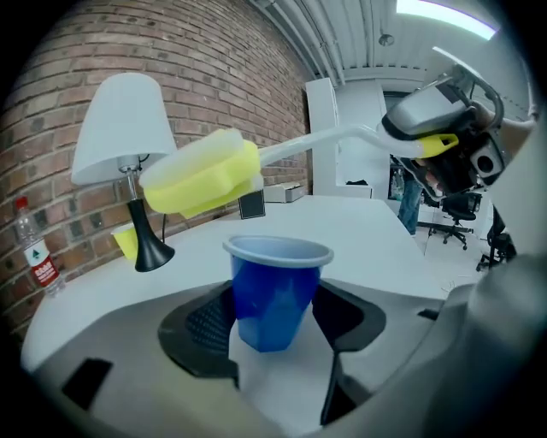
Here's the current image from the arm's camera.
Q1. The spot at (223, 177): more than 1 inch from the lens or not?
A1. Yes

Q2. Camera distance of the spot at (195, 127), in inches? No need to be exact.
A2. Around 14 inches

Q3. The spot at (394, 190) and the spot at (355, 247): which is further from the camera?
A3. The spot at (394, 190)

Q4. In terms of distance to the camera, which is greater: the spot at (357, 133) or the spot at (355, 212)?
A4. The spot at (355, 212)

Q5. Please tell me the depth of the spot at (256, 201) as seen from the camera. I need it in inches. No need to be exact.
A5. Around 17 inches

